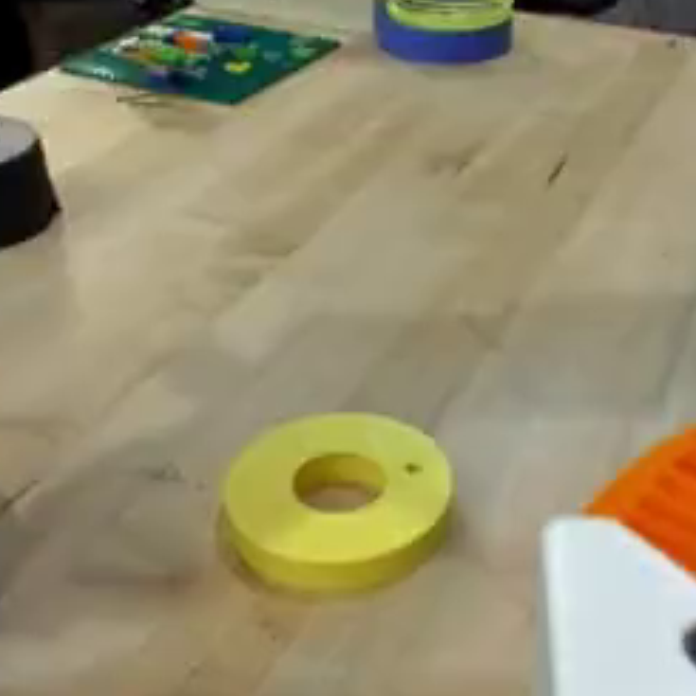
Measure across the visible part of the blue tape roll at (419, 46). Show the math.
True size ≈ 11.3 cm
Edge pixels: (377, 32), (509, 47)
Apparent size = √((509 - 377)² + (47 - 32)²) = 133 px
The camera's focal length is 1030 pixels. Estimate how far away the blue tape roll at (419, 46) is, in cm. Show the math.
Depth = focal length · true size / apparent size = 1030 · 11.3 / 133 = 87.5 cm
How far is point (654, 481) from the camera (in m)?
0.146
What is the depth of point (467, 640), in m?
0.362
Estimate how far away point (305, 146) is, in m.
0.709
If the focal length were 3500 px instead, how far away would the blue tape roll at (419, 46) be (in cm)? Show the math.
Depth = focal length · true size / apparent size = 3500 · 11.3 / 133 = 297.4 cm
